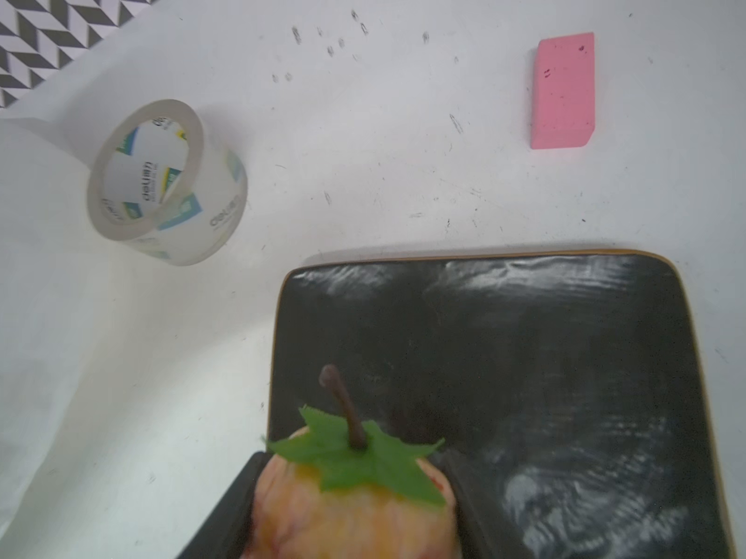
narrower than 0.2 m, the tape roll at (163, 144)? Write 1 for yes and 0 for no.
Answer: 1
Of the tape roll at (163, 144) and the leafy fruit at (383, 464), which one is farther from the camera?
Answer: the tape roll
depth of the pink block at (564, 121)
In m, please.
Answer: 0.175 m
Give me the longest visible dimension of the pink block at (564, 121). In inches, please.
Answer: 2.5 in
